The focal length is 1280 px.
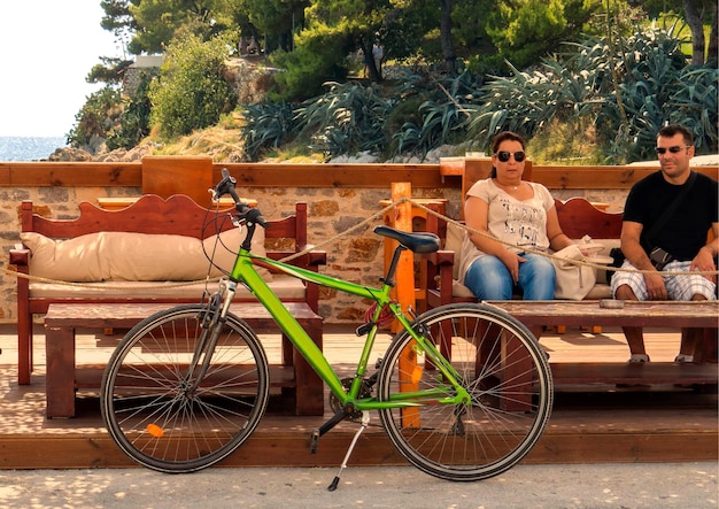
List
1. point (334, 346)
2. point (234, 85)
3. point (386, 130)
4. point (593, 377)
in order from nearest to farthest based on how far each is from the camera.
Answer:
point (593, 377) → point (334, 346) → point (386, 130) → point (234, 85)

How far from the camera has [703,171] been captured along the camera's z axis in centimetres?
796

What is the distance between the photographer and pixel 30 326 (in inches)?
227

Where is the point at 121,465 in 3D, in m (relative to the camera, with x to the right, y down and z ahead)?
(-0.87, 0.78, 4.71)

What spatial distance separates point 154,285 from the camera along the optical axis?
224 inches

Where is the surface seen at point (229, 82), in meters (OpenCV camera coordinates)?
(-5.61, -7.42, 55.25)

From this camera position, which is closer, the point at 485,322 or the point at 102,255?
the point at 485,322

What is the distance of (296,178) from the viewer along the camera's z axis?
7980 mm

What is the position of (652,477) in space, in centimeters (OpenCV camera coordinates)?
(109, 82, 475)

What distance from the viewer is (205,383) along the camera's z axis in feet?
16.5

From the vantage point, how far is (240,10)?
5750 centimetres

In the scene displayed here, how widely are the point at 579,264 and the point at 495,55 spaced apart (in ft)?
107

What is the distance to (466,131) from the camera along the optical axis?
33188 mm

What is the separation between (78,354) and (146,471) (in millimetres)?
2011

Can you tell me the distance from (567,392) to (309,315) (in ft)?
4.26

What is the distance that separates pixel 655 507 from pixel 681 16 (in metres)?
31.8

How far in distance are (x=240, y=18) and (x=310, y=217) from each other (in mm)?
50544

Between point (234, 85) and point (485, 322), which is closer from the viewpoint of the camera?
point (485, 322)

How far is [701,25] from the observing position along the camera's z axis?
3014cm

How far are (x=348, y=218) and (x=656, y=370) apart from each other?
2.94m

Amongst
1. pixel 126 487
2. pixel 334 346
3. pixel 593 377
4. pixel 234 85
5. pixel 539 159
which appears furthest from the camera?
pixel 234 85

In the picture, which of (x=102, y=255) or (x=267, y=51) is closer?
(x=102, y=255)

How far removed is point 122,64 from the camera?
7250 cm
